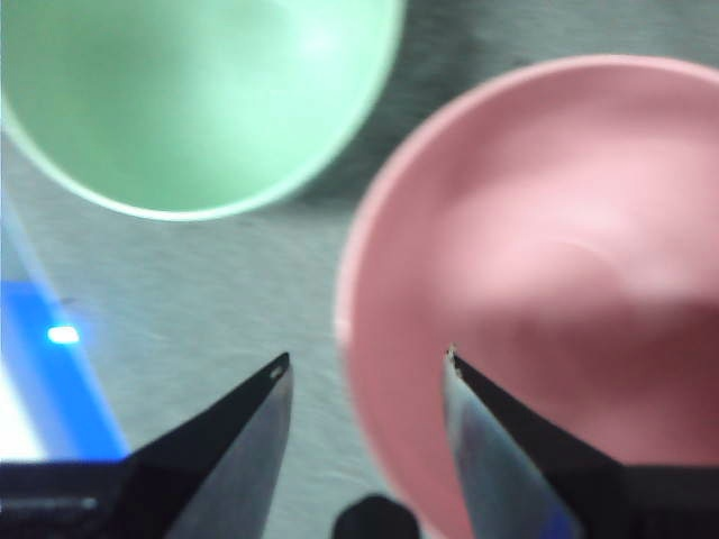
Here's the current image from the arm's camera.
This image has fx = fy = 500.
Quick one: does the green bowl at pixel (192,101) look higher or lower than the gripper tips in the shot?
The green bowl at pixel (192,101) is higher in the shot.

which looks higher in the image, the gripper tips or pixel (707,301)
Pixel (707,301) is higher in the image.

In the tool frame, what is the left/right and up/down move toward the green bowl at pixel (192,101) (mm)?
It's 83 mm left and 59 mm up in the gripper's frame.

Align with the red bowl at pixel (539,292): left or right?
Should be right.

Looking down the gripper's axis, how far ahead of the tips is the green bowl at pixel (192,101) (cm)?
14.6 cm forward.

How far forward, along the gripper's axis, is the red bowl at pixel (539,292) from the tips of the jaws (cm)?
Approx. 9.0 cm.

